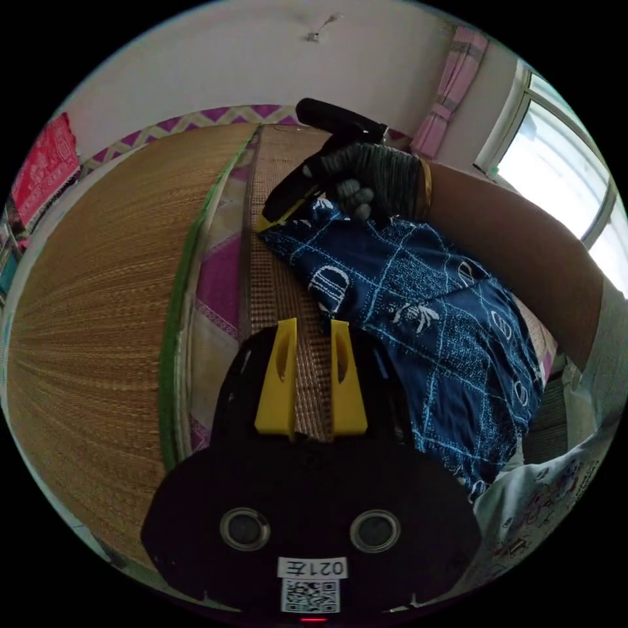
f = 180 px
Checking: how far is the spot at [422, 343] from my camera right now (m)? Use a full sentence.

From where the picture was taken, the spot at [422, 343] is about 0.238 meters away.

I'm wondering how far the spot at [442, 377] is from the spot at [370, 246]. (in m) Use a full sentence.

The 3D distance between the spot at [370, 246] and the spot at [442, 377] comes to 0.245 meters.

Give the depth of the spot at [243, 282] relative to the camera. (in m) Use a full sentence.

In this image, the depth of the spot at [243, 282] is roughly 0.235 meters.

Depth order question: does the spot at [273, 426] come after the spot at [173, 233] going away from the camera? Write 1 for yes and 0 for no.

0

